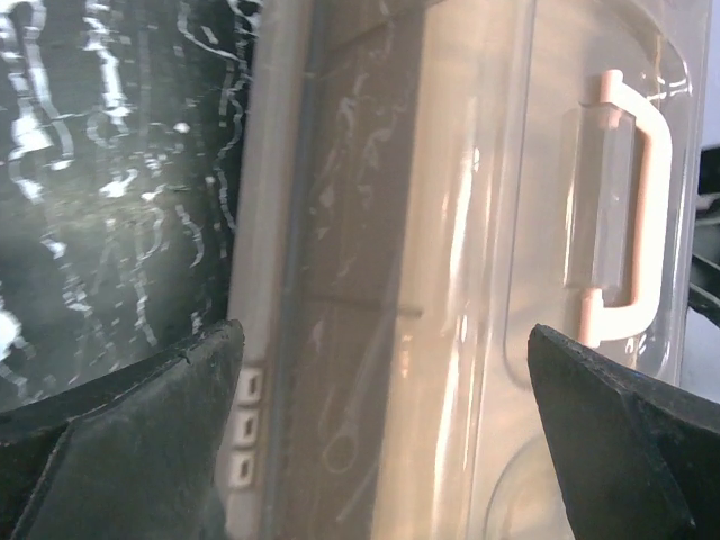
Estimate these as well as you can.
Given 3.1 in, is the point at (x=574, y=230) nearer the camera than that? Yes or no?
No.
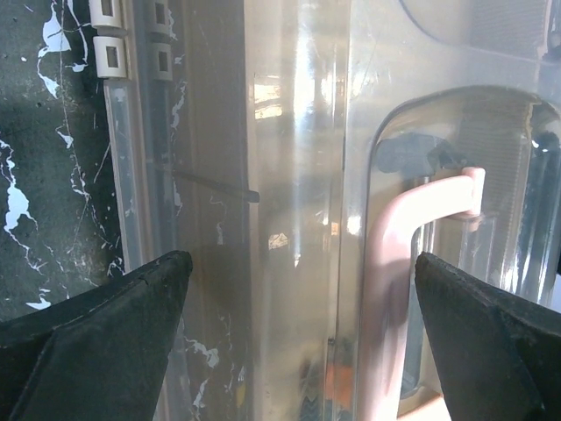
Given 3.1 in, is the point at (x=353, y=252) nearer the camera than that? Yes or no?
No.
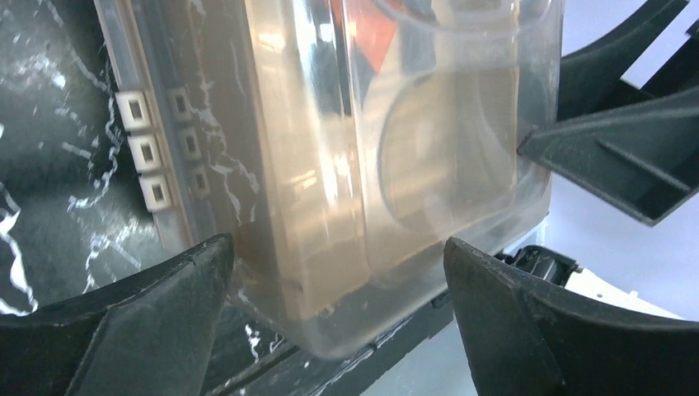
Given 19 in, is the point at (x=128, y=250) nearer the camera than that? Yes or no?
Yes.
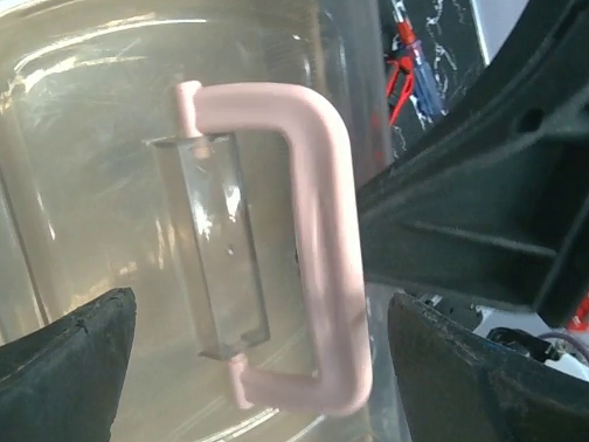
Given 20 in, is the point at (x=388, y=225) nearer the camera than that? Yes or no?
Yes.
